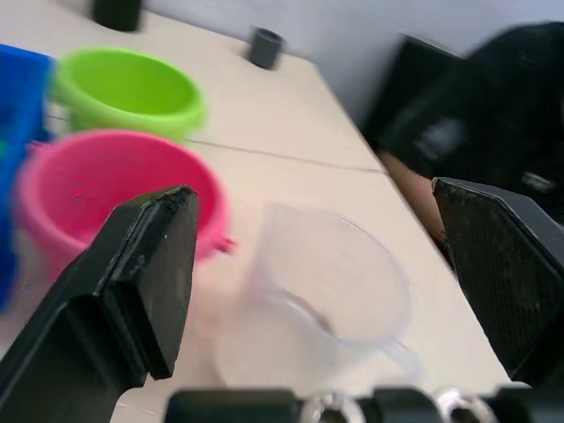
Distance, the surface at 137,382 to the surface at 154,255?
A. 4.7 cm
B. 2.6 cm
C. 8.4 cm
B. 2.6 cm
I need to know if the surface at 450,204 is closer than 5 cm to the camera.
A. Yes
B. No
B. No
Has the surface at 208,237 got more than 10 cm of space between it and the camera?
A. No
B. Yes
B. Yes
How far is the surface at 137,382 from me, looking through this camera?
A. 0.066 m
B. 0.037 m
A. 0.066 m
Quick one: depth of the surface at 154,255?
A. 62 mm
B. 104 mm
A. 62 mm
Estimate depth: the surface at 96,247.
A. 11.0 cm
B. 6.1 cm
B. 6.1 cm
